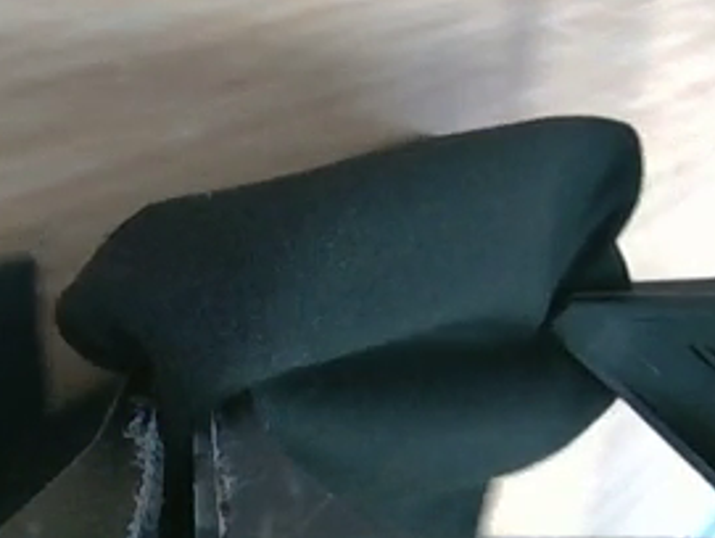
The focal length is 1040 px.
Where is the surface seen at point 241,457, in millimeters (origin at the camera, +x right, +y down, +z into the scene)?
(-12, 18, 101)

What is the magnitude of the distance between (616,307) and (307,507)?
20.8 centimetres

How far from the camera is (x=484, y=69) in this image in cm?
30.8

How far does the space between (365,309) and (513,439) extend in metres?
0.09

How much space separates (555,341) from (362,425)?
7.2 centimetres

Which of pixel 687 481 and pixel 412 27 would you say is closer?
pixel 412 27

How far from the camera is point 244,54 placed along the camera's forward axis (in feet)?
0.75

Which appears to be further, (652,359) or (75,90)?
(652,359)

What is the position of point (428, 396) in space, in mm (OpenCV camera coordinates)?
(17, 32, 266)

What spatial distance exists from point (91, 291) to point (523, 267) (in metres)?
0.14

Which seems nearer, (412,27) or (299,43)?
(299,43)

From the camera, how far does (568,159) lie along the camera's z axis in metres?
0.27

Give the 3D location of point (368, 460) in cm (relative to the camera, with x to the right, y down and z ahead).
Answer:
(0.2, 4.7, 26.1)

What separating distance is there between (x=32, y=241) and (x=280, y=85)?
2.84 inches

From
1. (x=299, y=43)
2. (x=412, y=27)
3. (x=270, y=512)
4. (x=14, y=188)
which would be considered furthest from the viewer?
(x=412, y=27)

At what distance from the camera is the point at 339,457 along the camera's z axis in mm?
253

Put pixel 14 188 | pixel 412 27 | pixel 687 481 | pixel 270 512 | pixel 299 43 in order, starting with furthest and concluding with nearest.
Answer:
pixel 687 481, pixel 412 27, pixel 299 43, pixel 14 188, pixel 270 512

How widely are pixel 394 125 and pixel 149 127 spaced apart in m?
0.09

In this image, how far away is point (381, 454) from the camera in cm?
26.2

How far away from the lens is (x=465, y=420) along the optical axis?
0.28 metres

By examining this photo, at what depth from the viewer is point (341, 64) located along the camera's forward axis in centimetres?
25.5

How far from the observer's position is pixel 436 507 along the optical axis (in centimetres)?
29.8

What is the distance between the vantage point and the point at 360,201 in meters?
0.22
